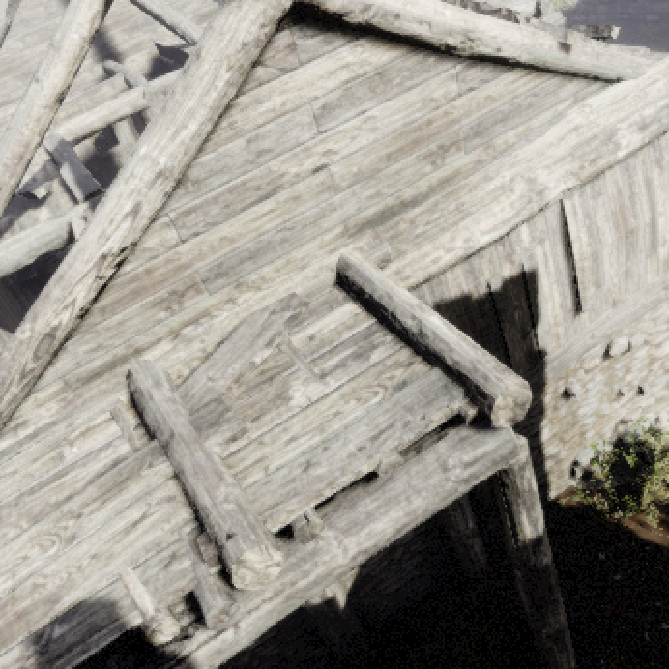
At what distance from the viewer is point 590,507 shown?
9443mm

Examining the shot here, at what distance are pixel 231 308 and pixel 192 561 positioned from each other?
2421 millimetres

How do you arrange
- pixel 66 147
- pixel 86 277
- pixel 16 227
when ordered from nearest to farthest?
pixel 86 277, pixel 16 227, pixel 66 147

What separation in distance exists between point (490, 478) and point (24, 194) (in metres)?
8.91

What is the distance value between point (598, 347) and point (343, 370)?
16.1 ft

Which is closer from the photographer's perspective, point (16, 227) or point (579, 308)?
point (579, 308)

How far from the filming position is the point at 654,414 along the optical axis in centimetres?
1004

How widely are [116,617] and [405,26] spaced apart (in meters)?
5.12

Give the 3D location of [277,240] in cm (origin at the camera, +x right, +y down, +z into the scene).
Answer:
(-53, -87, 588)

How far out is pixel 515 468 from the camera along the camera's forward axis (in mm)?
5215

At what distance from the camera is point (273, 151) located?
5405 millimetres

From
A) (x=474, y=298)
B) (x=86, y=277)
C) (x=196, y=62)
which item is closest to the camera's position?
(x=196, y=62)

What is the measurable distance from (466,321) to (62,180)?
745cm

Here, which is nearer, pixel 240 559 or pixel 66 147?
pixel 240 559

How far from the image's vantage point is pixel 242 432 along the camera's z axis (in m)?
5.04

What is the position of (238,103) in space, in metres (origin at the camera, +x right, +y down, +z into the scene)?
(-0.76, -1.83, 5.04)

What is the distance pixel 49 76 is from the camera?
8323 millimetres

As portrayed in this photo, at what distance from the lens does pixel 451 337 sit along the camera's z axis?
515cm

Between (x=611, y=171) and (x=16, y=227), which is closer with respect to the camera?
(x=611, y=171)

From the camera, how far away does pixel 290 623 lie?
314 inches

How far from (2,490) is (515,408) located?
4.36m

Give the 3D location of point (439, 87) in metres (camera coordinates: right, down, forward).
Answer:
(0.99, -2.29, 5.92)

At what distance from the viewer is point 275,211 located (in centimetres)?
571
